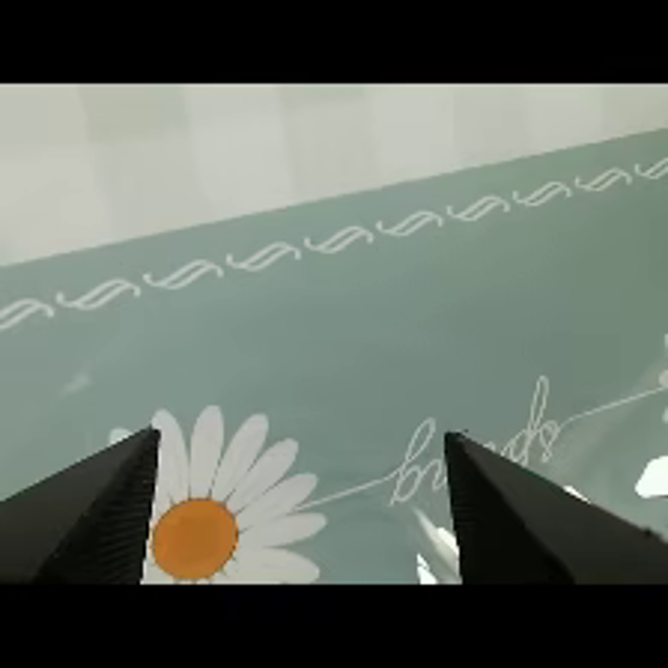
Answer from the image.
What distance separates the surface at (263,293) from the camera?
0.311 m, roughly.
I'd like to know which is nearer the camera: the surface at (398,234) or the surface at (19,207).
That's the surface at (19,207).
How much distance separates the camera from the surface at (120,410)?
Close to 0.300 m.
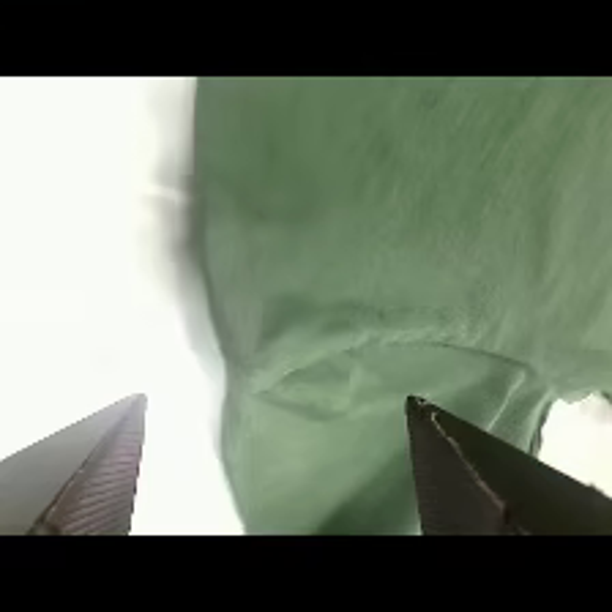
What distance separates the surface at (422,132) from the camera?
0.193 m, roughly.
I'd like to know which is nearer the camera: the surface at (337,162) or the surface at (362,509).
That's the surface at (337,162).
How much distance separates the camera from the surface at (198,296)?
Close to 0.185 m.
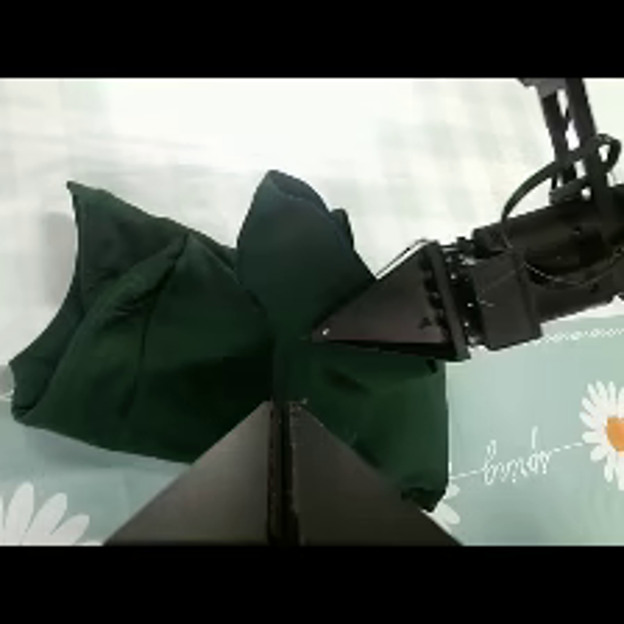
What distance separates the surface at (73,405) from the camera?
0.416 m, roughly.
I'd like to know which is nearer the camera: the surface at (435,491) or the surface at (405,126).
That's the surface at (435,491).
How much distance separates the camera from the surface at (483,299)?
Close to 0.351 m.
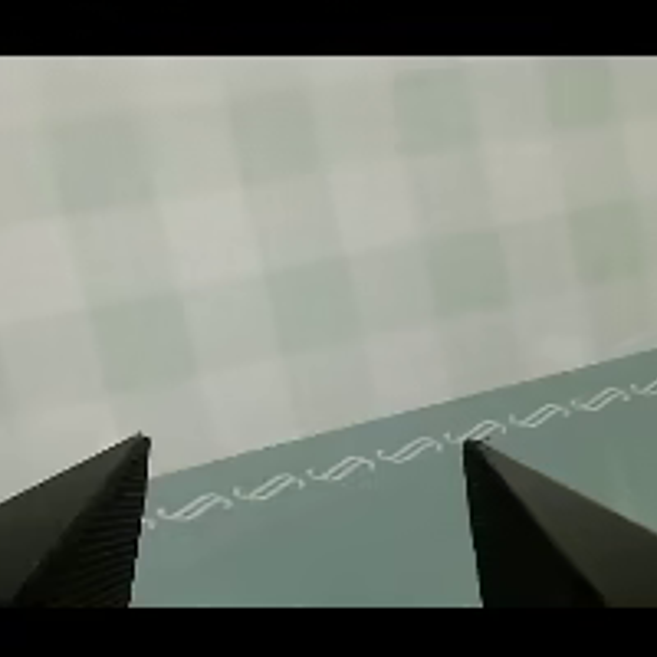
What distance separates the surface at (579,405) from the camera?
0.398 m, roughly.
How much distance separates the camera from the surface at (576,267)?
Close to 0.396 m.
